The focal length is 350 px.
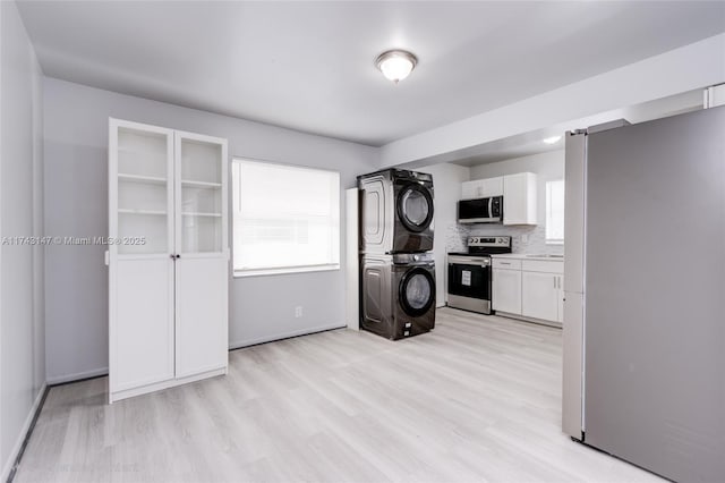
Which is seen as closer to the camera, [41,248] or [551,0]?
[551,0]

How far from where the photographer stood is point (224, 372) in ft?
9.57

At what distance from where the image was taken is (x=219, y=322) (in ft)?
9.50

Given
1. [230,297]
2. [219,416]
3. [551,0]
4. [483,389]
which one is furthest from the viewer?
[230,297]

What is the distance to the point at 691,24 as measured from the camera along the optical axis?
2002 millimetres

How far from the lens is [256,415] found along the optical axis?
2248 millimetres

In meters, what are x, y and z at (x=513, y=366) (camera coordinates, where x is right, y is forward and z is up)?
(1.34, 3.09, -1.11)

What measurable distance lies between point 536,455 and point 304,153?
3492mm

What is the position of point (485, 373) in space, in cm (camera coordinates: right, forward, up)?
(104, 293, -111)

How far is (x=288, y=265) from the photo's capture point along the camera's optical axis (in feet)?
13.3

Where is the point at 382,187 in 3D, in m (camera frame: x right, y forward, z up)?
(0.23, 3.99, 0.62)

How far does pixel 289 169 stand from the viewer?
13.1ft

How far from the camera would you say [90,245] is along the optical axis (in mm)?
2818

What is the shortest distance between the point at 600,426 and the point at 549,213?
154 inches

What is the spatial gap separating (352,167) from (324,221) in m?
0.81

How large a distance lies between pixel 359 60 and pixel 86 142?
229cm

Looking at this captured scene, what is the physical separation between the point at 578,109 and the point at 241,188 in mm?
3154

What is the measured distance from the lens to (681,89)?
2248 millimetres

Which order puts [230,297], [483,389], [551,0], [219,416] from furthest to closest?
[230,297] > [483,389] > [219,416] > [551,0]

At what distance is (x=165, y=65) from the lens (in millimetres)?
2477

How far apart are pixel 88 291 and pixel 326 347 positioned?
7.01 feet

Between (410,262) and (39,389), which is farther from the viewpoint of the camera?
(410,262)
